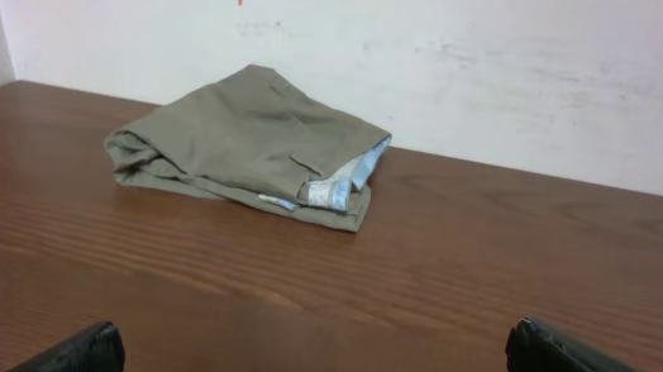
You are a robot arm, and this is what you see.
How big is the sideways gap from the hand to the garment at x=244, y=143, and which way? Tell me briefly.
8.5 centimetres to the left, roughly.
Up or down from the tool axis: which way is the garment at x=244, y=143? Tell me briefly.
Move the gripper down.
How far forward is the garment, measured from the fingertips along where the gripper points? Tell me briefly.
Estimated 39.0 centimetres.
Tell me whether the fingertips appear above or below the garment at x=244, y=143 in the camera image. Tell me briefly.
In the camera image, the fingertips are below the garment at x=244, y=143.
